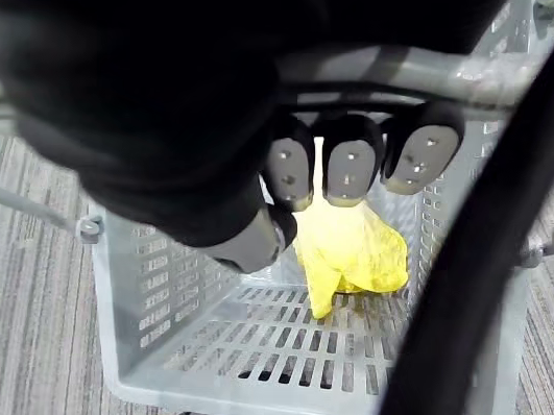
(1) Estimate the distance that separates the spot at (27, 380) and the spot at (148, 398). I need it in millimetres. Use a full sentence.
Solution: The 3D distance between the spot at (27, 380) and the spot at (148, 398) comes to 661 mm.
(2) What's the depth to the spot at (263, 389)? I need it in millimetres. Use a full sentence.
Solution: The camera sees the spot at (263, 389) at a depth of 220 mm.
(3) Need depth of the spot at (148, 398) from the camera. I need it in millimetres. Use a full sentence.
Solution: In camera coordinates, the spot at (148, 398) has a depth of 224 mm.
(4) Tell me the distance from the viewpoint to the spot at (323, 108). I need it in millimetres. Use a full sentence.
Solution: In this image, the depth of the spot at (323, 108) is roughly 83 mm.
